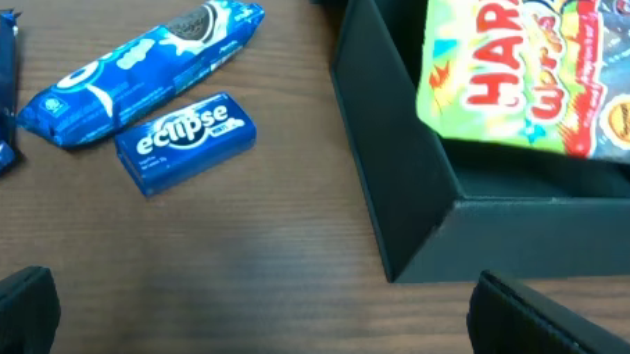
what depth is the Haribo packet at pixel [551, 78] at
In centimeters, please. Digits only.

21.6

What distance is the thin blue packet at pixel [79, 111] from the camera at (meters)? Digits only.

0.250

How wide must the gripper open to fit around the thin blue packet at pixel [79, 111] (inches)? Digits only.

1.7

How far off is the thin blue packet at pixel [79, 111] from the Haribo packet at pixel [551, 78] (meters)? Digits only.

0.244

